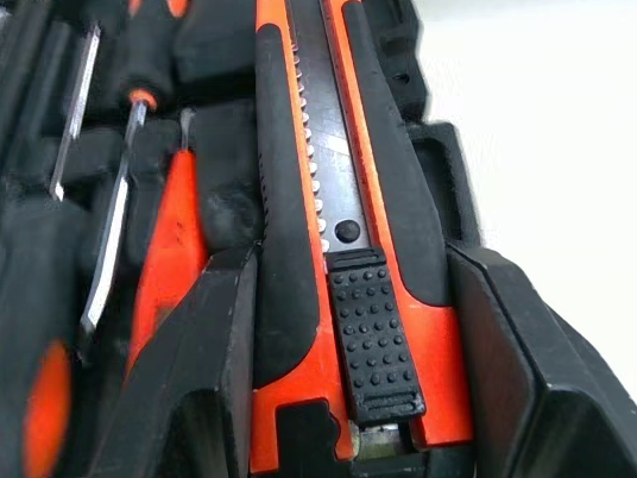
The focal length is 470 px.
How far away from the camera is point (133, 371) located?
2.49 inches

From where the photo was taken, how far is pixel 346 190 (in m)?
0.11

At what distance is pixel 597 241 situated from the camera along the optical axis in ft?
0.39

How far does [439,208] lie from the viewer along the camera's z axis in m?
0.11

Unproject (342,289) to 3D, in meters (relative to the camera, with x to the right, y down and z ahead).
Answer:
(0.005, 0.010, 0.093)

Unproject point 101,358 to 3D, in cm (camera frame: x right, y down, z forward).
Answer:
(-5.8, 3.2, 12.4)

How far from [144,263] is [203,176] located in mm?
29

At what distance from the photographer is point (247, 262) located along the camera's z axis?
3.59 inches

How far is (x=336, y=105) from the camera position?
0.13 metres

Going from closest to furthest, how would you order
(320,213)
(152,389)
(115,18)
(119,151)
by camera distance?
(152,389), (320,213), (119,151), (115,18)

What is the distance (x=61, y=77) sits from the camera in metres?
0.18

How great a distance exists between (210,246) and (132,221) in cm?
3.0

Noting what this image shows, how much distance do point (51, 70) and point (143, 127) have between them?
61 mm

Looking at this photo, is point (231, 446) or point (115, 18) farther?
point (115, 18)

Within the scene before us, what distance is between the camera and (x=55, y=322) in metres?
0.12

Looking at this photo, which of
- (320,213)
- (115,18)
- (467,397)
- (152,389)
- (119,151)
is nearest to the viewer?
(152,389)

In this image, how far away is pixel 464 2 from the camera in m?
0.17

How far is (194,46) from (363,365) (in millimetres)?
131

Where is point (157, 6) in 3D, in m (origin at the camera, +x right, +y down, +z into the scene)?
(-0.062, -0.090, 0.179)

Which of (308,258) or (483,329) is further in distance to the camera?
(308,258)

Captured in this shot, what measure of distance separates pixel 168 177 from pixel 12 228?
0.05 m

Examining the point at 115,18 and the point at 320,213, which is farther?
the point at 115,18

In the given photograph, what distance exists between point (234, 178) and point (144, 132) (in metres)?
0.04
